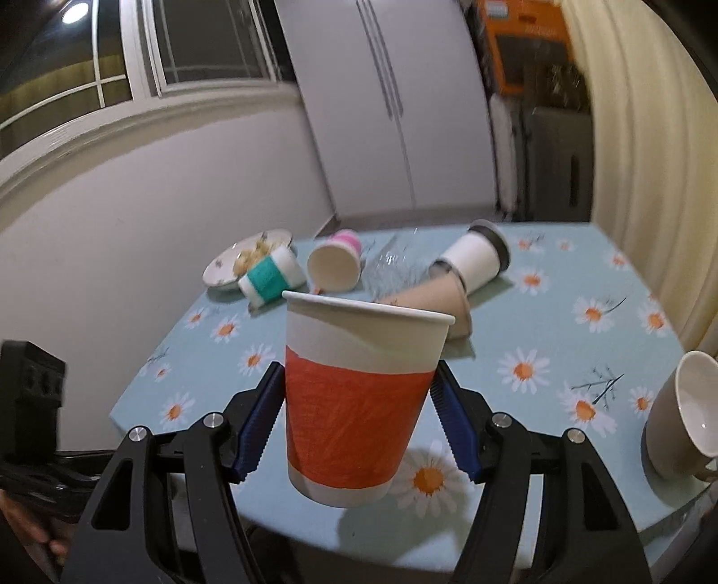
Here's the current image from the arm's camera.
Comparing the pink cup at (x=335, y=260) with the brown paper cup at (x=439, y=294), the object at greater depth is the pink cup.
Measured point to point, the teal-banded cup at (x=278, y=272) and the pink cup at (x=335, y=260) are eighty-nine millimetres apart.
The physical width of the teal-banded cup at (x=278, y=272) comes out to sixty-one millimetres.
